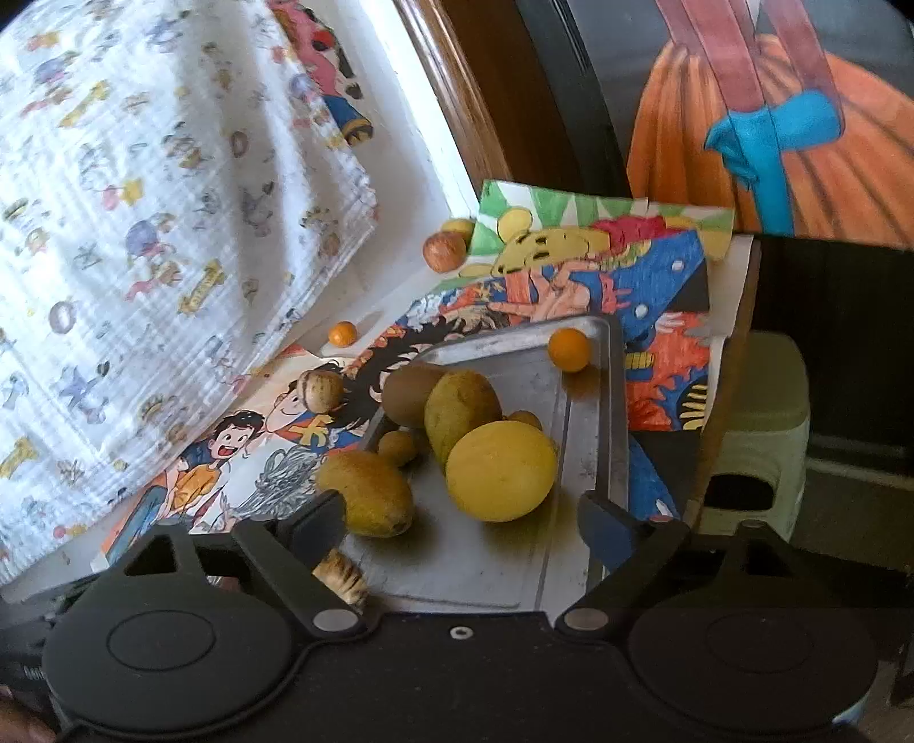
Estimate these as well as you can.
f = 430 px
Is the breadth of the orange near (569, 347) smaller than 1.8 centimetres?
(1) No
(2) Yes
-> (1) No
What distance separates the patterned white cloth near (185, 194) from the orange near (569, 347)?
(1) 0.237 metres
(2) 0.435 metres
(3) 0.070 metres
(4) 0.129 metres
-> (2) 0.435 metres
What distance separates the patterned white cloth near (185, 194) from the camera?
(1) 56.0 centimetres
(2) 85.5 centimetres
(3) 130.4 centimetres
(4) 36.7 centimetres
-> (4) 36.7 centimetres
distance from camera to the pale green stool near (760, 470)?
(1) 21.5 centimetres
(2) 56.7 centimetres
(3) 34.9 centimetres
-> (2) 56.7 centimetres
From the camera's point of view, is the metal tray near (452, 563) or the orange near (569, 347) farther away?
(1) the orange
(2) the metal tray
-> (1) the orange
